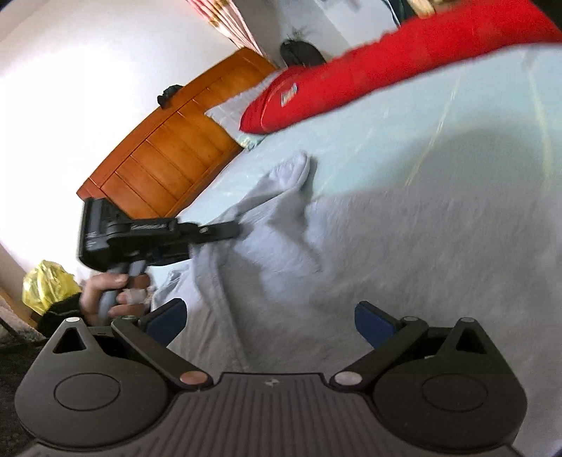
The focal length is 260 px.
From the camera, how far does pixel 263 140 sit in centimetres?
122.1

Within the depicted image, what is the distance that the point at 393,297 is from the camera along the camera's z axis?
19.0 centimetres

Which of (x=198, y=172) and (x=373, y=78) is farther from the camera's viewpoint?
(x=198, y=172)

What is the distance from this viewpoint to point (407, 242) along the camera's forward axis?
21.5 cm

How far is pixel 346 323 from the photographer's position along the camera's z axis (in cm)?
20.5

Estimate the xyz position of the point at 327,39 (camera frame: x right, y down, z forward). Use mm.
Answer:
(479, -2049, 2010)

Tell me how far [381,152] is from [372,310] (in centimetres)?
32.7

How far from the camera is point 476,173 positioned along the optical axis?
0.677 feet

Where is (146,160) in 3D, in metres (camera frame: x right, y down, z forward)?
(-0.778, -0.494, 1.339)

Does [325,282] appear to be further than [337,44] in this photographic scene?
No

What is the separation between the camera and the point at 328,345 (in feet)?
0.658

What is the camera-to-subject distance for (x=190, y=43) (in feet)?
4.487

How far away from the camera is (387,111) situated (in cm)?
46.0

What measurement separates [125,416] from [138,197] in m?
1.566

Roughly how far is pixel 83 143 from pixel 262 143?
3.978ft

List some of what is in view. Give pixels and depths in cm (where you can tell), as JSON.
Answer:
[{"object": "wall", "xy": [53, 105]}, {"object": "wooden headboard", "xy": [169, 158], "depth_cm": 138.3}, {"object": "grey sweatshirt", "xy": [422, 246], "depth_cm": 20.1}, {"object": "pale green bedsheet", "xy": [474, 151], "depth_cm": 22.6}]

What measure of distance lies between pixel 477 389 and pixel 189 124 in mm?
1656
